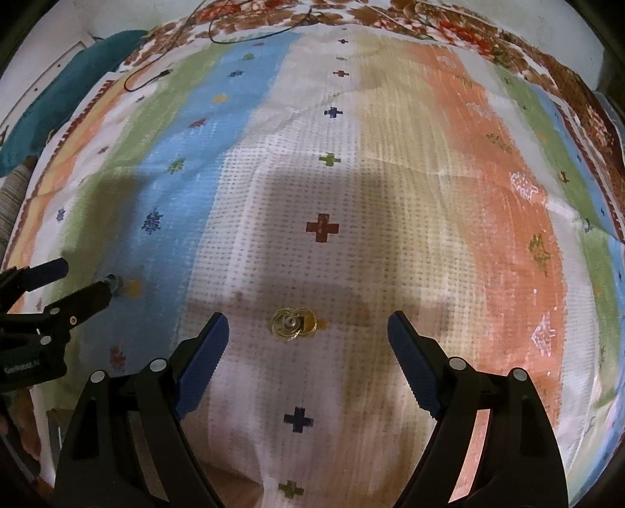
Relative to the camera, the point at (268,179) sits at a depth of 16.6 cm.
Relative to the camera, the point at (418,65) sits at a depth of 23.9 cm.
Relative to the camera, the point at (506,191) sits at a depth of 15.4 cm.
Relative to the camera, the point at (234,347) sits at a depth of 12.7 cm.
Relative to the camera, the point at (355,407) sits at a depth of 11.0 cm.
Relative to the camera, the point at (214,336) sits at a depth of 9.3 cm.
